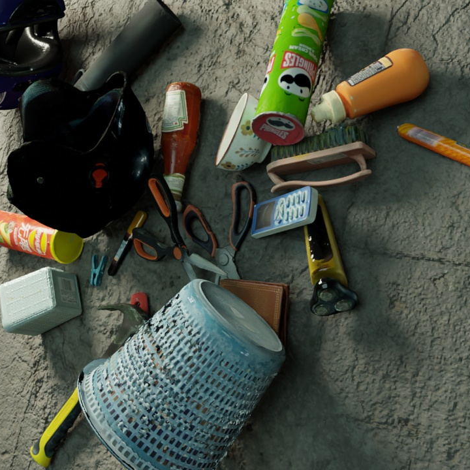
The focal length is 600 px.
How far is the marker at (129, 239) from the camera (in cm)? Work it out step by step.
Edge pixels: (144, 211), (108, 275)
Actual span across the view: about 12.2 cm
Span in pixels = sqrt((144 - 108)^2 + (275 - 211)^2) = 73 px
Depth = focal length * actual span / span in pixels = 600 * 12.2 / 73 = 100.3 cm
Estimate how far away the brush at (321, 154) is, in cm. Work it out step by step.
Edge pixels: (266, 173), (373, 149)
Actual span across the view: about 14.7 cm
Span in pixels = sqrt((373 - 266)^2 + (173 - 149)^2) = 110 px
Depth = focal length * actual span / span in pixels = 600 * 14.7 / 110 = 80.2 cm
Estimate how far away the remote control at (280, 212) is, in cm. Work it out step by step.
Edge pixels: (252, 223), (318, 201)
Actual span across the view: about 9.4 cm
Span in pixels = sqrt((318 - 252)^2 + (223 - 201)^2) = 70 px
Depth = focal length * actual span / span in pixels = 600 * 9.4 / 70 = 80.6 cm
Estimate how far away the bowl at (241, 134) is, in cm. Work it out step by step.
Edge pixels: (252, 95), (225, 170)
Actual span across the view: about 11.5 cm
Span in pixels = sqrt((252 - 225)^2 + (170 - 95)^2) = 80 px
Depth = focal length * actual span / span in pixels = 600 * 11.5 / 80 = 86.2 cm
